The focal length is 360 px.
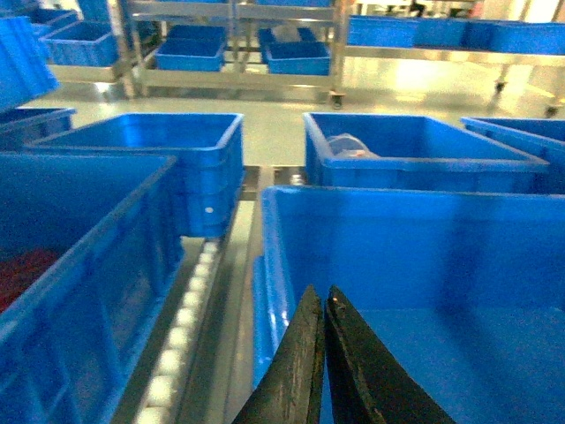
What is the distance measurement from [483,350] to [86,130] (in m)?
0.827

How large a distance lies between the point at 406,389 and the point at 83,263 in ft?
0.981

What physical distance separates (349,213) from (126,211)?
233 millimetres

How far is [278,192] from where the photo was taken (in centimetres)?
36.8

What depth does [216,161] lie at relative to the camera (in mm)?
582

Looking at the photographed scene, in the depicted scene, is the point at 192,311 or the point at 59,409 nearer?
the point at 59,409

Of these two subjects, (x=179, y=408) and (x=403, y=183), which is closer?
(x=179, y=408)

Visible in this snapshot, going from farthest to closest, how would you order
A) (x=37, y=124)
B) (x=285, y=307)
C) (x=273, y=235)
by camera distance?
1. (x=37, y=124)
2. (x=273, y=235)
3. (x=285, y=307)

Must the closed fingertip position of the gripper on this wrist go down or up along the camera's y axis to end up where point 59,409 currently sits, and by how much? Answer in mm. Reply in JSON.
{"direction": "down", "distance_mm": 118}

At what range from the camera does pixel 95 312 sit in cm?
31.7

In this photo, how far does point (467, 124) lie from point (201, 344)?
87.6 cm

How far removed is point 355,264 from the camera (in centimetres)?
41.7

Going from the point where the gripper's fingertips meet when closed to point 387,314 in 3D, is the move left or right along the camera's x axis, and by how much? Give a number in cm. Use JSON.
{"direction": "right", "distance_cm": 11.2}

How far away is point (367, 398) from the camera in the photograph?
0.065m

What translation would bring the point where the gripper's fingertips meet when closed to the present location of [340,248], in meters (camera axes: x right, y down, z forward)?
(0.047, 0.009, 0.305)

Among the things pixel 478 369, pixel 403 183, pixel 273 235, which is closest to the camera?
pixel 273 235

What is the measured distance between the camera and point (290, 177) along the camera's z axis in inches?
32.58

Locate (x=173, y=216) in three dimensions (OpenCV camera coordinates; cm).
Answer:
(-18.0, -0.6, 54.9)

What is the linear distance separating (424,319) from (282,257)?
0.268m

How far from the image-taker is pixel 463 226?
0.410 meters

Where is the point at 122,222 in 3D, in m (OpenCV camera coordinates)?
(-0.172, 0.001, 0.363)

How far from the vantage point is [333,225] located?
1.284ft

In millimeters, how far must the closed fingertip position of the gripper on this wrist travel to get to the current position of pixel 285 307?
108

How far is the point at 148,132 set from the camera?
3.169 ft

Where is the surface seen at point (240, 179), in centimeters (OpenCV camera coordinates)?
(-12.7, -10.4, 90.8)

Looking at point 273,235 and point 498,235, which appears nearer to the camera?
point 273,235

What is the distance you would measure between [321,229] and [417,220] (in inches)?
4.26
